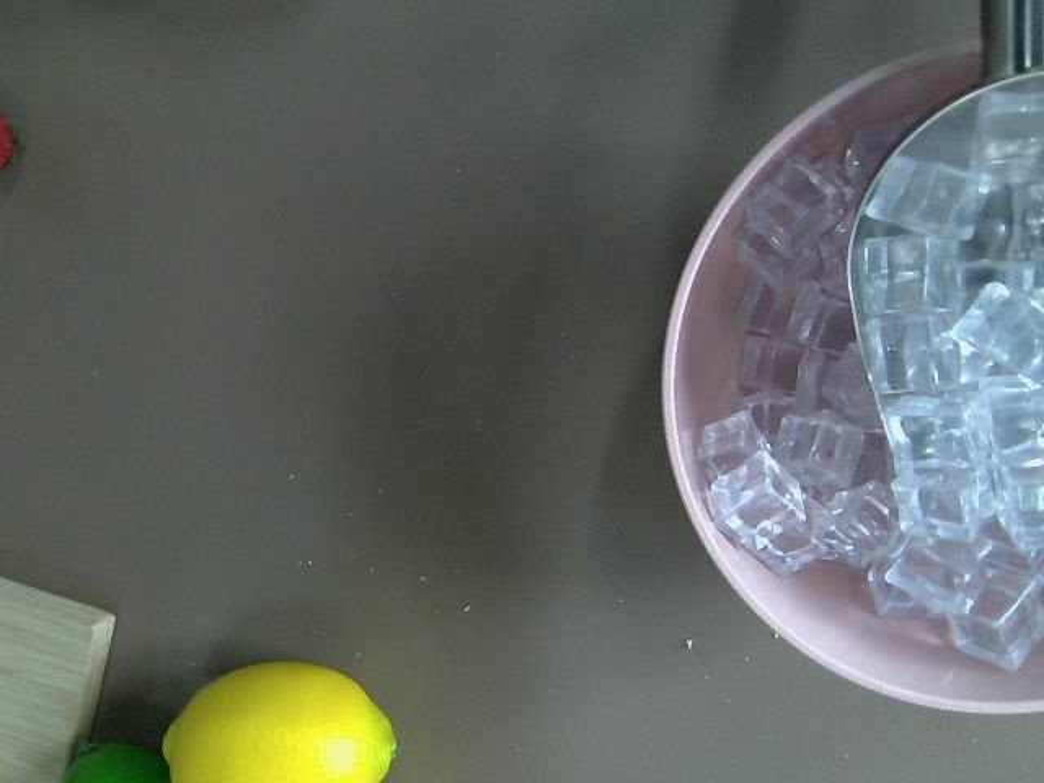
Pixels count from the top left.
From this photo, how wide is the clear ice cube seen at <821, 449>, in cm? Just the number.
2.9

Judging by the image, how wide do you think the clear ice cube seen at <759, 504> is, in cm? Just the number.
2.7

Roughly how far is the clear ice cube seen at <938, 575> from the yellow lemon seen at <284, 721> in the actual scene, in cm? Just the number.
24.6

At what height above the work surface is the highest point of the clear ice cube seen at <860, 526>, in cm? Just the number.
6.9

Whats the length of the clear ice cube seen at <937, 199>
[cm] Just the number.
3.4

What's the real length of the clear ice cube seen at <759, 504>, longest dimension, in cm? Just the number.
4.3

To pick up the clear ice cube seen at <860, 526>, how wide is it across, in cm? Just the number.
2.8

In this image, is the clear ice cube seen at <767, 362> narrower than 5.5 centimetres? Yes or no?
Yes.

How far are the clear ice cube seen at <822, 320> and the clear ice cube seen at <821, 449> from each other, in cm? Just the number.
4.9

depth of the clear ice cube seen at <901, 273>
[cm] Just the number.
23.5

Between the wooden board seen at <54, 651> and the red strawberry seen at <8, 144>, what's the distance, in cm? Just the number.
22.6

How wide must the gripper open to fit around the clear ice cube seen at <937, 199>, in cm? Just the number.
2.1

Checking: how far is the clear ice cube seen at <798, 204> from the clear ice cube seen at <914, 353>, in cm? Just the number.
6.2

